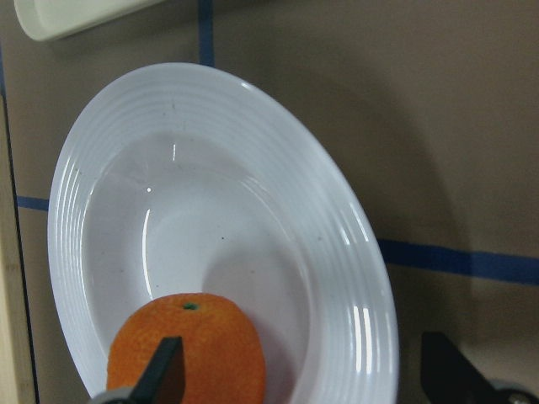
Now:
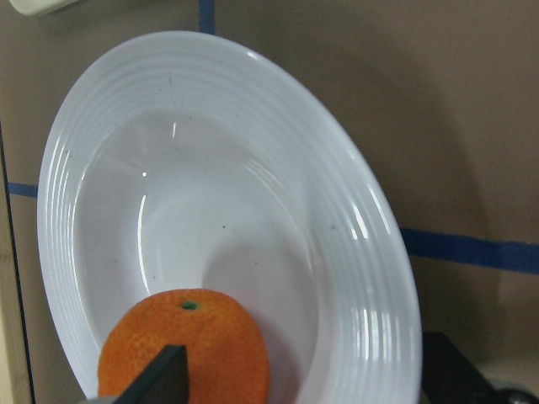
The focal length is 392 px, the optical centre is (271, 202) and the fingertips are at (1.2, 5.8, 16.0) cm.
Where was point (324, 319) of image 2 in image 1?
[315, 322]
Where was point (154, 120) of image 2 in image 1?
[157, 141]
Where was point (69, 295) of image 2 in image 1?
[77, 302]
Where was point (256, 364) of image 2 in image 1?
[250, 359]
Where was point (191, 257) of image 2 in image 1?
[192, 265]
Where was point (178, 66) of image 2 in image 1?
[180, 94]
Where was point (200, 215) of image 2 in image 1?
[201, 227]
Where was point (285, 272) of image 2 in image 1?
[279, 279]
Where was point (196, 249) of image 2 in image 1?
[197, 258]
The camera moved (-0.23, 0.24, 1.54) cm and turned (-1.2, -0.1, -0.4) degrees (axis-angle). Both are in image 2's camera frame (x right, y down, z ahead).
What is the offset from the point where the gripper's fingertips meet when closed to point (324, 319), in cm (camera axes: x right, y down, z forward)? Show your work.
Match in image 1: (315, 322)
Lens distortion: small
Without the rotation = (315, 322) rotated by (1.2, 0.1, 0.4) degrees = (315, 313)
Parallax in x = 315 - 324 = -9 px, too small to triangulate
Estimated depth ≈ 14.6 cm
Right of the camera = (x - centre x) * depth / focal length = (324 - 271) * 14.6 / 392 = 2.0 cm
Down from the camera = (y - centre y) * depth / focal length = (319 - 202) * 14.6 / 392 = 4.4 cm
From the fingertips = (right, down, depth) - fingertips = (2.0, 4.4, 14.6) - (1.2, 5.8, 16.0) = (0.8, -1.4, -1.4) cm
Between the fingers? maybe
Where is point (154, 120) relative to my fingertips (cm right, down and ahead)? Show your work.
Match in image 1: (157, 141)
Lens distortion: small
Without the rotation = (157, 141) rotated by (1.2, 0.1, 0.4) degrees = (158, 132)
Parallax in y = 132 - 120 = 12 px
Pixels from centre = 132 - 202 = -70 px
Depth = (focal length * move down - pixels from centre * move ahead) / parallax = (392 * 0.24 - (-70) * 1.54) / 12 = (94.08 - (-107.8)) / 12 = 201.88 / 12 = 16.8 cm
Right of the camera = (x - centre x) * depth / focal length = (154 - 271) * 16.8 / 392 = -5.0 cm
Down from the camera = (y - centre y) * depth / focal length = (120 - 202) * 16.8 / 392 = -3.5 cm
From the fingertips = (right, down, depth) - fingertips = (-5.0, -3.5, 16.8) - (1.2, 5.8, 16.0) = (-6.2, -9.3, 0.8) cm
Between the fingers? no
